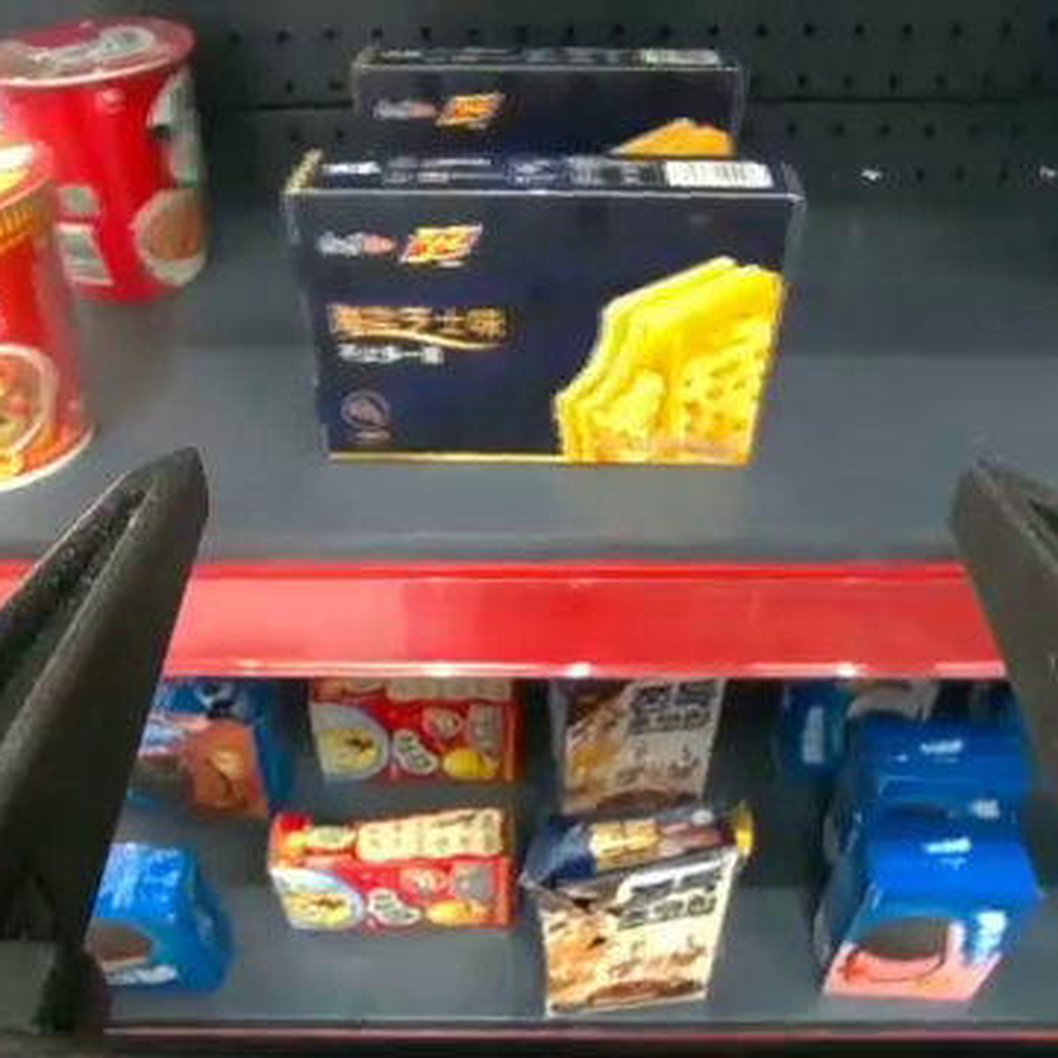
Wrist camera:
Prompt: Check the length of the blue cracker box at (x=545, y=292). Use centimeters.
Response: approximately 15.2 cm

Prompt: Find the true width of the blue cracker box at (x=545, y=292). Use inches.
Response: approximately 4.0 in

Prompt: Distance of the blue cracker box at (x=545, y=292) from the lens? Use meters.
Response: approximately 0.302 m

